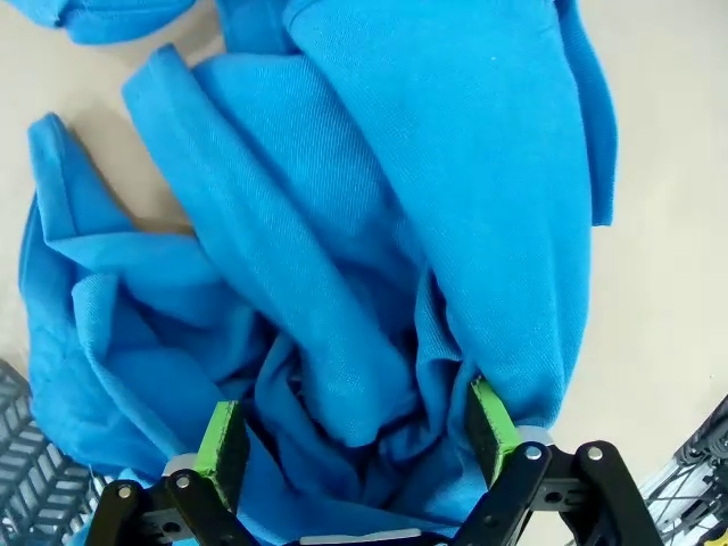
range to the blue garment at pixel <375, 228>: 135 millimetres
lens-to-surface at <452, 60> distance: 96 millimetres
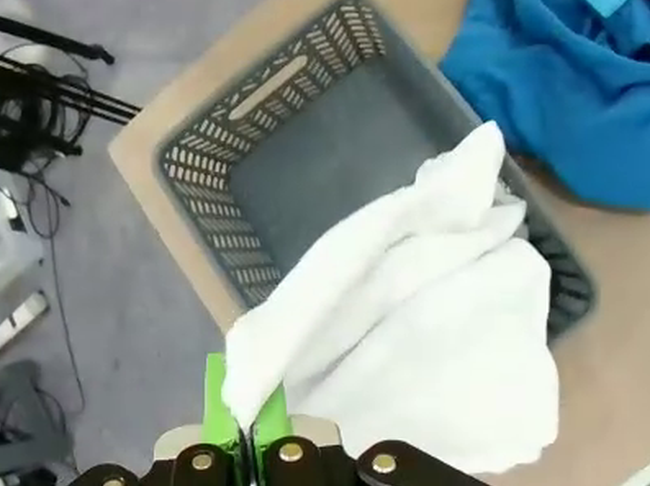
range to the surface at <61, 385>: 1678 millimetres
lens-to-surface at <112, 77> distance: 1648 millimetres
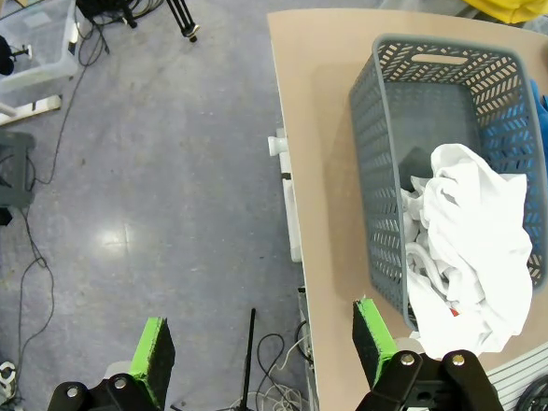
range to the surface at <499, 367>: 592 millimetres
lens-to-surface at <45, 347> distance: 1248 millimetres
